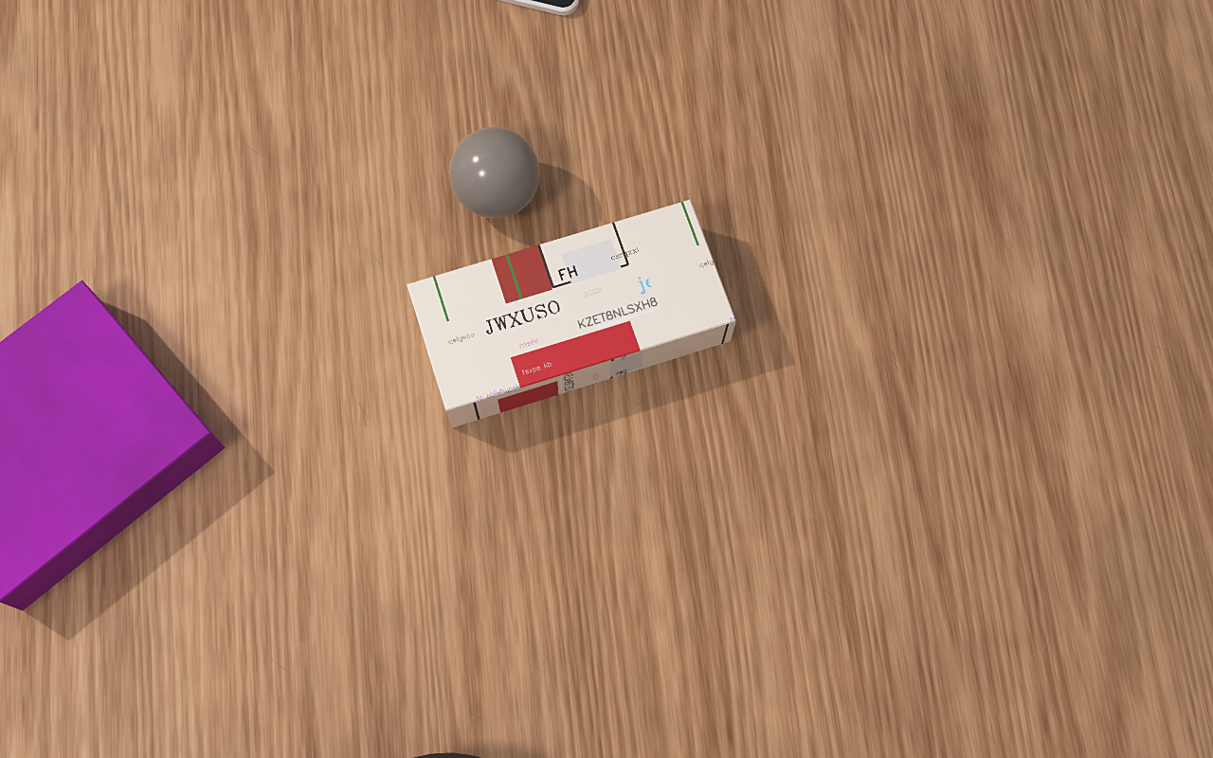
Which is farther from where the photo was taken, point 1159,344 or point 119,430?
point 1159,344

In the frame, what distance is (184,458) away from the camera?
85.0 cm

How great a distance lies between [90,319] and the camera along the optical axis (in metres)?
0.87

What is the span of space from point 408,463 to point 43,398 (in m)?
0.22

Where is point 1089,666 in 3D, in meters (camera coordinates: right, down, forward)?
(0.283, 0.168, 0.852)

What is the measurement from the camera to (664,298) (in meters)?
0.87

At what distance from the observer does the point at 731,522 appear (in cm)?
87.4

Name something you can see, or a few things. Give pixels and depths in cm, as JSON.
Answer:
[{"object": "box", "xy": [571, 313], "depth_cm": 87.1}]

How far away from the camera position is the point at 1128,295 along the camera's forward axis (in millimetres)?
921

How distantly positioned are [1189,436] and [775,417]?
255 millimetres

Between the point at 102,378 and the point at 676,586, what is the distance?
36.0 cm

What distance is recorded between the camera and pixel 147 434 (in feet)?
2.78

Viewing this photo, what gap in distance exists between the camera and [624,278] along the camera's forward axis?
34.55 inches

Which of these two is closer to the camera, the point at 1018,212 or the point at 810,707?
the point at 810,707

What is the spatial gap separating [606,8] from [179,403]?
15.10 inches

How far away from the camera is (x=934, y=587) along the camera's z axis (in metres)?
0.86

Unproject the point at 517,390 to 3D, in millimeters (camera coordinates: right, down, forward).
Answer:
(-52, 7, 861)
